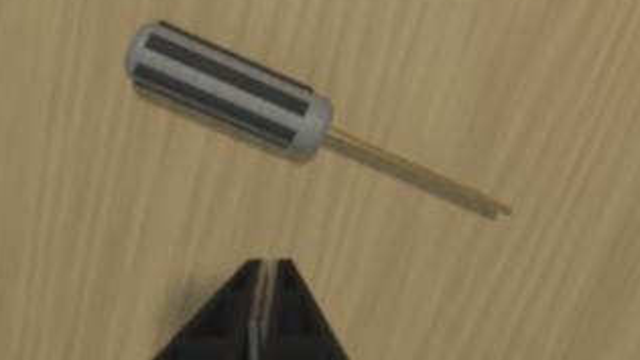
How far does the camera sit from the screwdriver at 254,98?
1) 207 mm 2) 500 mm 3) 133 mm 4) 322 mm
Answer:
1) 207 mm
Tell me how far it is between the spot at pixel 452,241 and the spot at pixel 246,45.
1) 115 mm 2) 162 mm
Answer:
1) 115 mm
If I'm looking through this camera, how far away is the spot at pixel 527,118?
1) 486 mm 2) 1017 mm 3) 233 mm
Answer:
3) 233 mm
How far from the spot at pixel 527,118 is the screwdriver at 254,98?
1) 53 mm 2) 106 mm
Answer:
2) 106 mm
